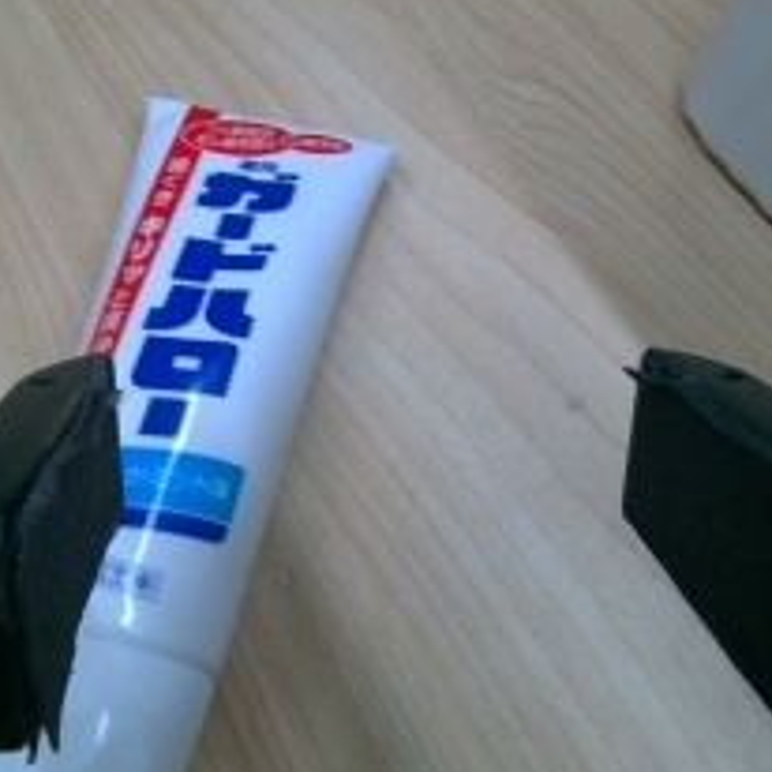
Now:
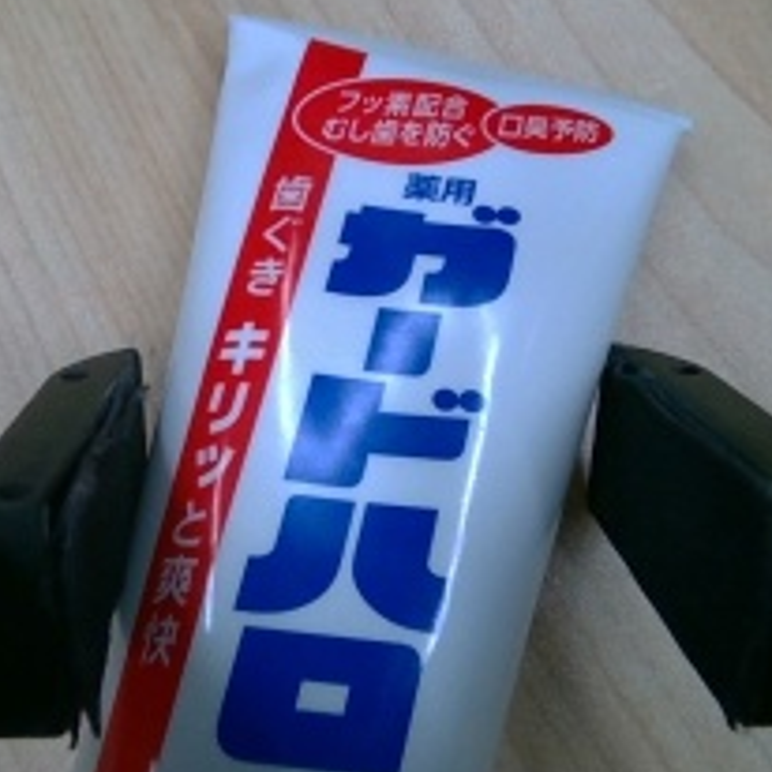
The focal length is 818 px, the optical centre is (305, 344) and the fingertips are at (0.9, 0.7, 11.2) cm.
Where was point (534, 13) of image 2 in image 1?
[322, 108]
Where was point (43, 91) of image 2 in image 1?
[41, 146]
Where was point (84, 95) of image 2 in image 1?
[64, 147]
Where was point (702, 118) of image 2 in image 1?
[415, 156]
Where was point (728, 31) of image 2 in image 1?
[429, 116]
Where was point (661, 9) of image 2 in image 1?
[392, 106]
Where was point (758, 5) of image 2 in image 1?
[444, 105]
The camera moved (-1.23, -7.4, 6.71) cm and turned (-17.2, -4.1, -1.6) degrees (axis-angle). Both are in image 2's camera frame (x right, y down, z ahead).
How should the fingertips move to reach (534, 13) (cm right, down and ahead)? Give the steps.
Same point in image 1: (322, 108)
Lens distortion: small
With the camera's turn undone = (322, 108) rotated by (17.2, 4.1, 1.6) degrees = (400, -194)
Parallax in y = -194 - 13 = -207 px
Pixels from centre = -194 - 344 = -538 px
Depth = (focal length · move down - pixels from centre · move ahead) / parallax = (818 · (-7.4) - (-538) · 6.71) / (-207) = (-6053.2 - (-3609.98)) / (-207) = -2443.22 / (-207) = 11.8 cm
Right of the camera = (x - centre x) · depth / focal length = (534 - 305) · 11.8 / 818 = 3.3 cm
Down from the camera = (y - centre y) · depth / focal length = (13 - 344) · 11.8 / 818 = -4.8 cm
From the fingertips = (right, down, depth) - fingertips = (3.3, -4.8, 11.8) - (0.9, 0.7, 11.2) = (2.4, -5.5, 0.6) cm
Between the fingers? no
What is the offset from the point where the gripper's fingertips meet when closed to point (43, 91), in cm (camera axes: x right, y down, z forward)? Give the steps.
Same point in image 1: (41, 146)
Lens distortion: small
With the camera's turn undone = (41, 146) rotated by (17.2, 4.1, 1.6) degrees = (85, -144)
Parallax in y = -144 - 91 = -235 px
Pixels from centre = -144 - 344 = -488 px
Depth = (focal length · move down - pixels from centre · move ahead) / parallax = (818 · (-7.4) - (-488) · 6.71) / (-235) = (-6053.2 - (-3274.48)) / (-235) = -2778.72 / (-235) = 11.8 cm
Right of the camera = (x - centre x) · depth / focal length = (43 - 305) · 11.8 / 818 = -3.8 cm
Down from the camera = (y - centre y) · depth / focal length = (91 - 344) · 11.8 / 818 = -3.6 cm
From the fingertips = (right, down, depth) - fingertips = (-3.8, -3.6, 11.8) - (0.9, 0.7, 11.2) = (-4.7, -4.3, 0.6) cm
Between the fingers? no
